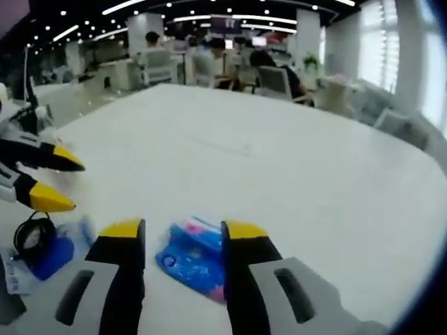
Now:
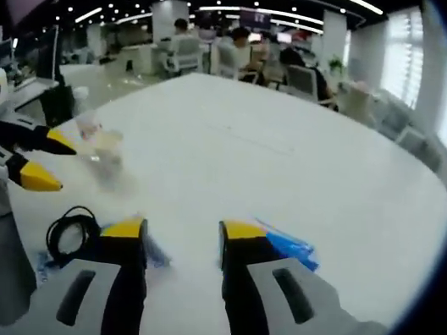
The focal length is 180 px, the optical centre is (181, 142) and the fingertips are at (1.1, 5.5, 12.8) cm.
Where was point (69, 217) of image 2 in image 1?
[35, 220]
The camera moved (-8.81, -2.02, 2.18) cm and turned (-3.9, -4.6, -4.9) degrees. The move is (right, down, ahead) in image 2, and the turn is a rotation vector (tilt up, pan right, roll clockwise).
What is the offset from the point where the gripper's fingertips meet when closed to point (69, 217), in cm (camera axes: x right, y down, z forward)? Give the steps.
In image 1: (35, 220)
Lens distortion: too large to triangulate
Depth ≈ 25.2 cm
Right of the camera ≈ -19.6 cm
Down from the camera ≈ 13.2 cm
From the fingertips = (right, down, depth) - fingertips = (-19.6, 13.2, 25.2) - (1.1, 5.5, 12.8) = (-20.7, 7.7, 12.4) cm
If I closed now, would that point be between the fingertips? no
